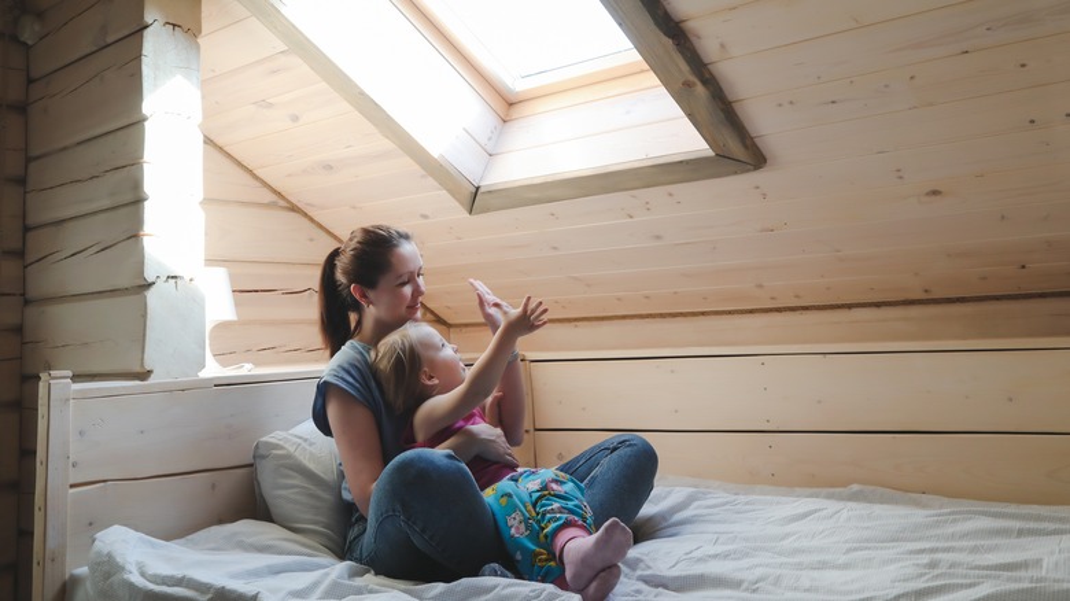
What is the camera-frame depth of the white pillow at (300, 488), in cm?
166.5
